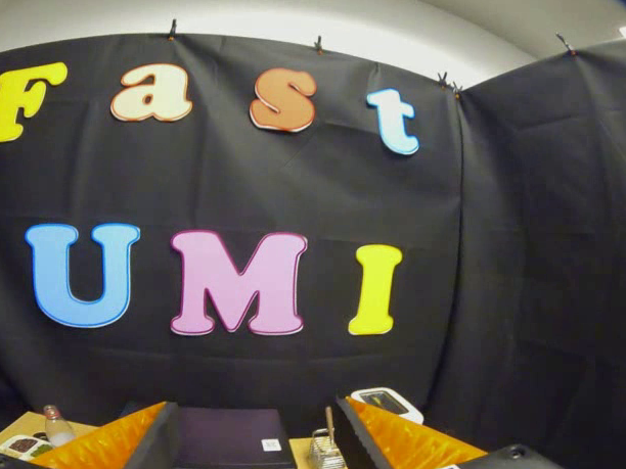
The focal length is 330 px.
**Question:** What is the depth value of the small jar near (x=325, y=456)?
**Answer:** Around 0.61 m

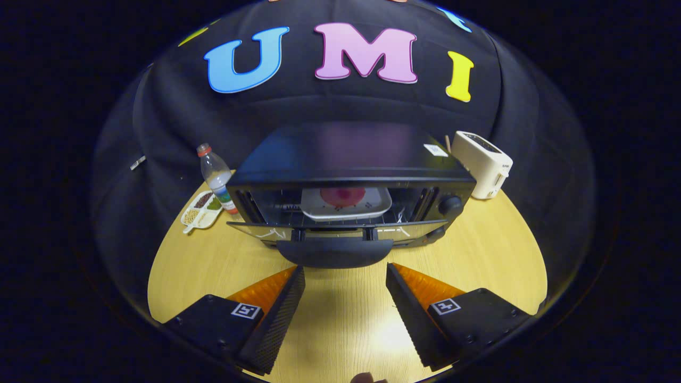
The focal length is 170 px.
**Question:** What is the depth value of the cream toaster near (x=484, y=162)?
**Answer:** Around 0.35 m

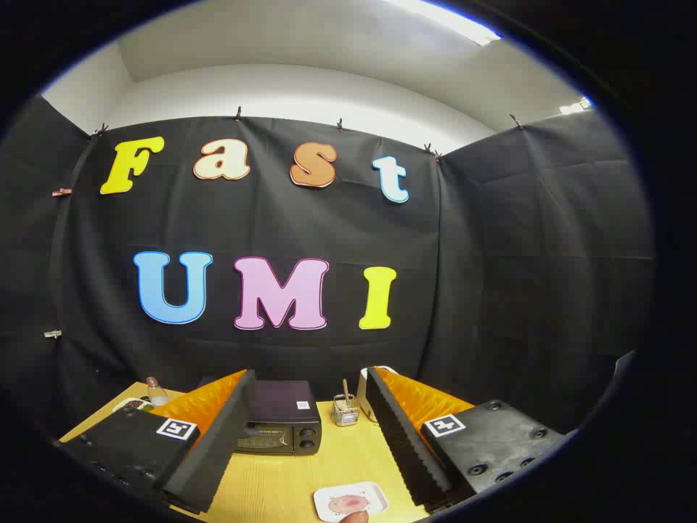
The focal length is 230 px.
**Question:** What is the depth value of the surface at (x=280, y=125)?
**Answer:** Around 0.87 m

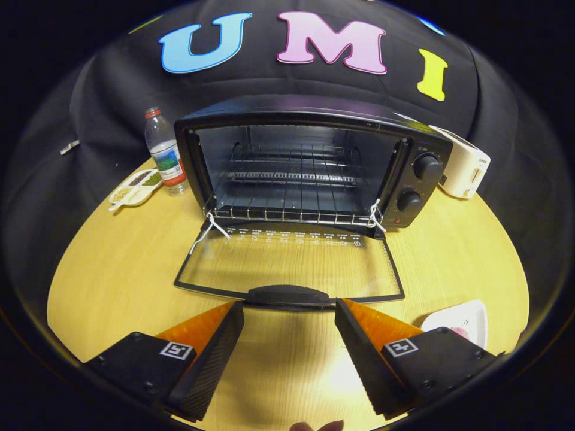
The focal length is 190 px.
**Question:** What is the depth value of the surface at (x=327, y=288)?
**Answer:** Around 0.23 m

